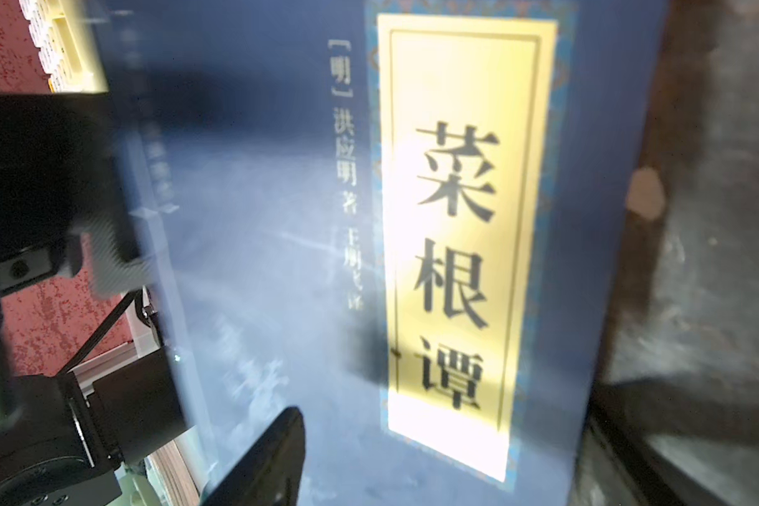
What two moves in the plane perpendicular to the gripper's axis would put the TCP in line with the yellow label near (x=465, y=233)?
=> Right: 0.2 in, up: 1.8 in.
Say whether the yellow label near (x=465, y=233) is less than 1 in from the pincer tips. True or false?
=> False.
